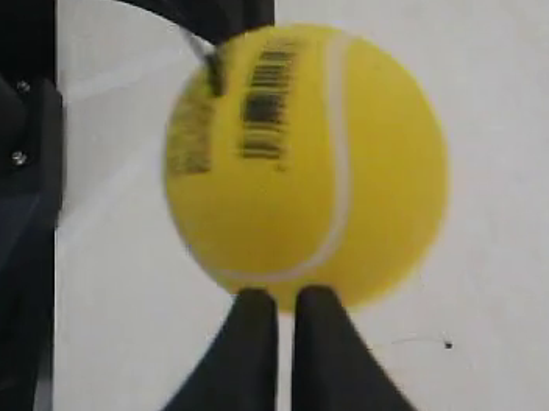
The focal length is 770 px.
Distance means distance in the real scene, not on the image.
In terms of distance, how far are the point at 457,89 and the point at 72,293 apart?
27.1cm

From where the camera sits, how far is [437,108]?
47.3 centimetres

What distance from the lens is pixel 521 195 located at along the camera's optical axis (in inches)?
16.47

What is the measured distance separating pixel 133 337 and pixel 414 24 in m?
0.277

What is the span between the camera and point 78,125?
0.575m

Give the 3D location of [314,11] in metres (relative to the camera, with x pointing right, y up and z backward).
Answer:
(0.030, 0.145, -0.563)

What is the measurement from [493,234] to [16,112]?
32.7 centimetres

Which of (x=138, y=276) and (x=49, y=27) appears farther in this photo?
(x=49, y=27)

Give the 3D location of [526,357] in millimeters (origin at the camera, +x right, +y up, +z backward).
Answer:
(118, -71, -369)

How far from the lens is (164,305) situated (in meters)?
0.456

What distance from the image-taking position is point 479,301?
1.288 ft

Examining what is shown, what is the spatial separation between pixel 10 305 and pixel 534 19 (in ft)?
1.303

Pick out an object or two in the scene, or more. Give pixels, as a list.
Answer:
- ball [306, 167]

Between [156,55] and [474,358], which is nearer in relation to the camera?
[474,358]

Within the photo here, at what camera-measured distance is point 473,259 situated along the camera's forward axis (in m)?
0.406

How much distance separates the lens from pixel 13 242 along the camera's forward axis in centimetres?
50.9

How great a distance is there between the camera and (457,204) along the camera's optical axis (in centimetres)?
42.8

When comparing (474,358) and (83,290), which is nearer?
(474,358)
